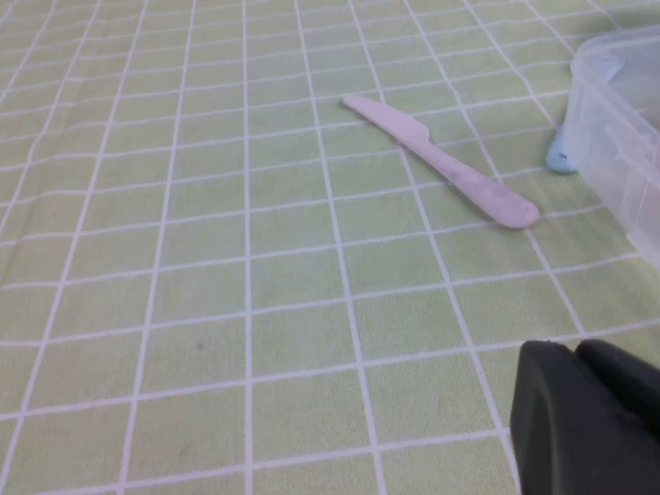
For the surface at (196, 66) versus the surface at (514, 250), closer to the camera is the surface at (514, 250).
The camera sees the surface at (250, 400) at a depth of 26.5 centimeters.
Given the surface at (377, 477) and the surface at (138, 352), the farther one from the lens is the surface at (138, 352).
